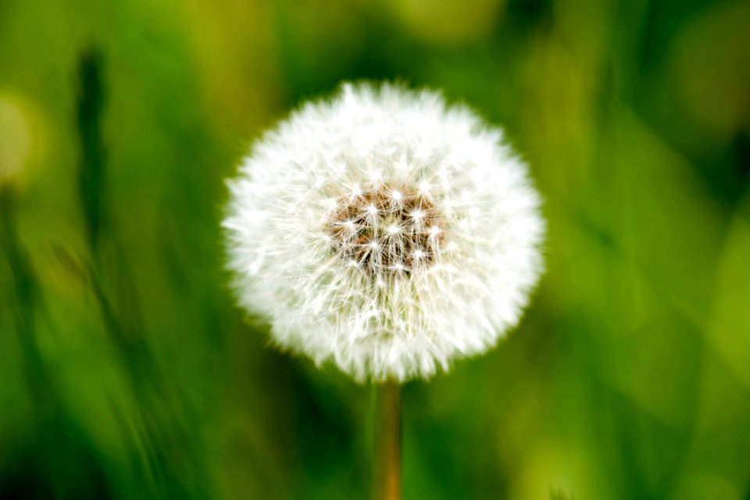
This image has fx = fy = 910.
Question: quick q: the white fluffy sphere under 80 mm from the cam? Reply YES or NO.
Answer: NO.

Question: At what distance from the camera does the brown seed center appear? A rough figure will do. Use a full sentence.
Answer: The brown seed center has a depth from the camera of 126 mm.

Question: Determine whether the point at (569, 312) is positioned farther from the camera than the point at (449, 197). Reply YES or NO.
Answer: YES.

Question: Depth of the point at (266, 292) from the viewer? A rough figure will do. Use a full sentence.
Answer: The depth at the point at (266, 292) is 127 mm.

Question: Next, the distance between the brown seed center at (385, 230) and the point at (440, 321). A rough figure will do. Use a full sentence.
Answer: The distance from the brown seed center at (385, 230) to the point at (440, 321) is 15 mm.

Question: Give me the direct distance from the white fluffy sphere at (385, 232) to the point at (266, 292). A rough figure will do. Use a full sentence.
Answer: The vector from the white fluffy sphere at (385, 232) to the point at (266, 292) has a length of 19 mm.

